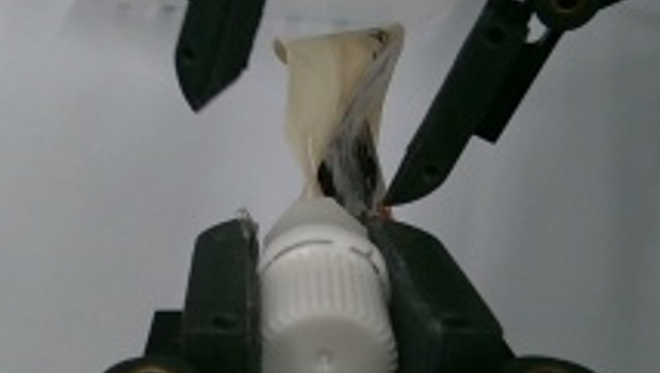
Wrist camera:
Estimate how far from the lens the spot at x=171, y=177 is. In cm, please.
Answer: 32.1
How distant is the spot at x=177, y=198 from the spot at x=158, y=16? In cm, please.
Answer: 11.8
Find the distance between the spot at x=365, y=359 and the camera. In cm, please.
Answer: 8.8
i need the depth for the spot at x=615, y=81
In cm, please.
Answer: 33.7
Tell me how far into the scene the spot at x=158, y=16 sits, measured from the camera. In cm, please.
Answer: 37.3
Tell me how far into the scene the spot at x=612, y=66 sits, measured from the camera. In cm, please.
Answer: 34.2
